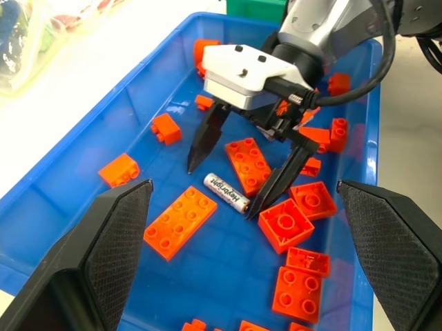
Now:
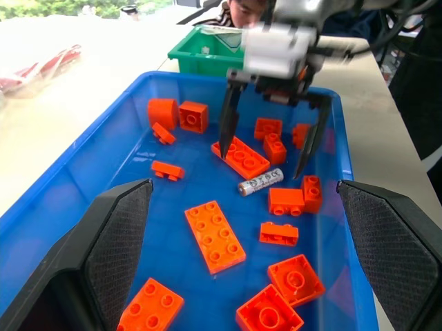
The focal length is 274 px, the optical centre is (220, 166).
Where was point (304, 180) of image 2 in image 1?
[333, 122]
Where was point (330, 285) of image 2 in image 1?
[342, 205]
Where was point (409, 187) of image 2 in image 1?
[436, 140]
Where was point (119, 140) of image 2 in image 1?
[168, 74]
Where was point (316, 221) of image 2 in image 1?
[339, 158]
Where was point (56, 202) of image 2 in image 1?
[118, 118]
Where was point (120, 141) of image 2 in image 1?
[169, 75]
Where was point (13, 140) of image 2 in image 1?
[74, 71]
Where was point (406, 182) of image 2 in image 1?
[435, 136]
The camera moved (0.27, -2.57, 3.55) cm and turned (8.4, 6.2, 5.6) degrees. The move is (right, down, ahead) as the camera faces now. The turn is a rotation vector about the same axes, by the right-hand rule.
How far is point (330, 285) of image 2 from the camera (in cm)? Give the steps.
Same point in image 1: (342, 205)
Lens distortion: small
With the camera's turn undone = (342, 205) rotated by (-8.4, -6.2, -5.6) degrees = (316, 234)
Disparity in y = 234 - 285 = -51 px
Pixels from centre = 234 - 166 = 68 px
Depth = (focal length * move down - pixels from centre * move ahead) / disparity = (274 * (-2.57) - 68 * 3.55) / (-51) = (-704.18 - 241.4) / (-51) = -945.58 / (-51) = 18.5 cm
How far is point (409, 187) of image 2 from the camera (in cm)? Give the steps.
Same point in image 1: (436, 140)
Lens distortion: small
With the camera's turn undone = (436, 140) rotated by (-8.4, -6.2, -5.6) degrees = (389, 163)
Disparity in y = 163 - 187 = -24 px
Pixels from centre = 163 - 166 = -3 px
Depth = (focal length * move down - pixels from centre * move ahead) / disparity = (274 * (-2.57) - (-3) * 3.55) / (-24) = (-704.18 - (-10.65)) / (-24) = -693.53 / (-24) = 28.9 cm
